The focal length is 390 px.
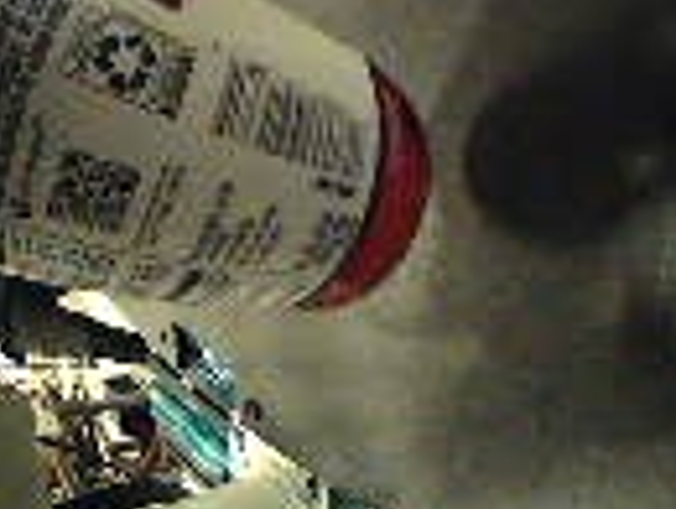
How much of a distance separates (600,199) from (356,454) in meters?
0.17

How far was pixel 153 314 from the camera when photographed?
373 mm

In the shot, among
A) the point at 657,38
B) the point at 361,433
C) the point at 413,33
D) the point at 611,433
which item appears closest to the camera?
the point at 657,38

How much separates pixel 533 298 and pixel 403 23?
14.0 cm

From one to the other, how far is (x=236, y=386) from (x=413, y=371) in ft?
0.49

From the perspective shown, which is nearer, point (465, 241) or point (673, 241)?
point (673, 241)

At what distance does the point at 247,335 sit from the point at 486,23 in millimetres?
230

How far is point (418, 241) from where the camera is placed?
173 millimetres

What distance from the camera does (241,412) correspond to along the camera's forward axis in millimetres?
275

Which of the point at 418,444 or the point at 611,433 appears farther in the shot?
the point at 418,444

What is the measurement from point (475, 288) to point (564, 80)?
90 millimetres

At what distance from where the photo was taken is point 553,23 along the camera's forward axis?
0.391ft

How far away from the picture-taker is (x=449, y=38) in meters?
0.15

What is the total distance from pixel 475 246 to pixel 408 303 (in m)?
0.04

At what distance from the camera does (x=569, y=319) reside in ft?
0.43

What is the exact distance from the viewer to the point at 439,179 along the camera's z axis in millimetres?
162

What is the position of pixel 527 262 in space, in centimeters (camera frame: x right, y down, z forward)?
(6.9, 0.6, 14.1)

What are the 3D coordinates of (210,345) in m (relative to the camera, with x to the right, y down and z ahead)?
(-0.092, 0.068, 0.301)

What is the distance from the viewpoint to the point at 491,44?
0.454 feet

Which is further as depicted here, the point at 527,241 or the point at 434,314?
the point at 434,314

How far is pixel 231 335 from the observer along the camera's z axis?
28.0 cm

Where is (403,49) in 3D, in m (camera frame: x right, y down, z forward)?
(0.029, -0.096, 0.169)

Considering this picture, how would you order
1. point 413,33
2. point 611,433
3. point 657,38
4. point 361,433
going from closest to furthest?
point 657,38 → point 611,433 → point 413,33 → point 361,433
